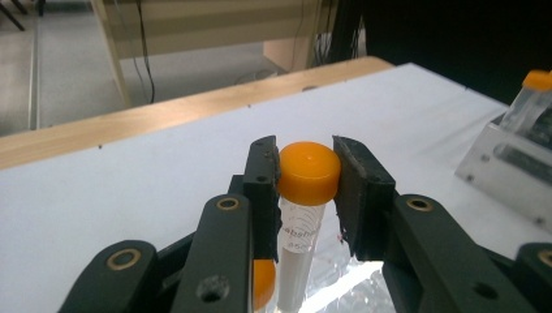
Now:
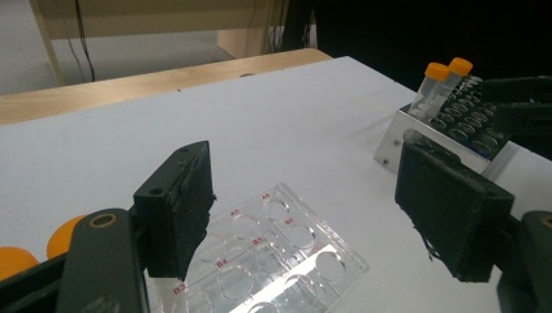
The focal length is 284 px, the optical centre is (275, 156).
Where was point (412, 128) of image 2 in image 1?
[504, 143]
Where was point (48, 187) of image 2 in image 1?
[147, 202]
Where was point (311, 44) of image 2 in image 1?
[360, 51]
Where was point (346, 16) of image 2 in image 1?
[399, 19]
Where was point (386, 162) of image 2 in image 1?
[470, 178]
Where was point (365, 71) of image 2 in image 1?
[431, 78]
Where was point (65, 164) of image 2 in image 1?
[159, 181]
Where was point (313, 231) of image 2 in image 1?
hidden
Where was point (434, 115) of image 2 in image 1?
[528, 127]
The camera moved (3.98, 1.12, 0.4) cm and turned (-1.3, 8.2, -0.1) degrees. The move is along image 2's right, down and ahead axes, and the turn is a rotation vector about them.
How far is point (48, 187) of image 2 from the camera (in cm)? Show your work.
Match in image 1: (147, 202)
Lens distortion: small
Corrected for the turn = (147, 202) rotated by (1.3, -8.2, 0.1) degrees = (95, 199)
Shift in x = 95 − 48 = 47 px
Pixels from centre = 95 − 275 = -180 px
Depth = (focal length × move right − pixels from centre × move ahead) / shift = (284 × 3.98 − (-180) × 0.4) / 47 = (1130.32 − (-72)) / 47 = 1202.32 / 47 = 25.6 cm
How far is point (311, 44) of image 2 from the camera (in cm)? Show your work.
Match in image 1: (360, 51)
Lens distortion: small
Corrected for the turn = (360, 51) rotated by (1.3, -8.2, 0.1) degrees = (318, 47)
Shift in x = 318 − 311 = 7 px, too small to triangulate
Depth by eye ≈ 159.8 cm
